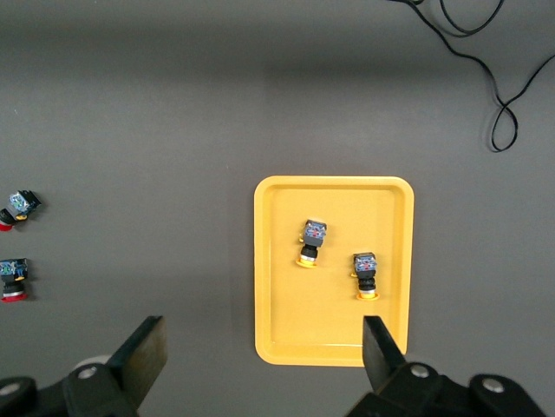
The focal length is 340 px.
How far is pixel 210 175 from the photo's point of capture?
59.9 centimetres

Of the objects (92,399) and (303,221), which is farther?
(303,221)

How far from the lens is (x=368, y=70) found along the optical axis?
1.853 feet

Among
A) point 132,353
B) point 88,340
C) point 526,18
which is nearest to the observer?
point 132,353

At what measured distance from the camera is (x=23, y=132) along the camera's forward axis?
2.002 ft

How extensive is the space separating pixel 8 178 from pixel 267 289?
526 mm

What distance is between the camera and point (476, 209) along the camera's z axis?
0.58 m

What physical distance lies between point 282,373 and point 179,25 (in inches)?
25.78

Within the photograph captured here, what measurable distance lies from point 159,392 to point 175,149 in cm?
46.9

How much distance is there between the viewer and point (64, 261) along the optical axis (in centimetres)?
63.2

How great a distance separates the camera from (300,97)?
57.6cm

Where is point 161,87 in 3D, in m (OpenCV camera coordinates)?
(-0.208, -0.215, 0.588)

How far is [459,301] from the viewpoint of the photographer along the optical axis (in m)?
0.60

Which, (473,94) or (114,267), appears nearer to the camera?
(473,94)

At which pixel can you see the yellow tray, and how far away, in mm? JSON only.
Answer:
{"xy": [329, 321], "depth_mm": 614}

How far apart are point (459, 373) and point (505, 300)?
158 millimetres

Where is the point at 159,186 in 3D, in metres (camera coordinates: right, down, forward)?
(-0.219, -0.042, 0.606)

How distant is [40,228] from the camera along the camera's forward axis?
628 millimetres
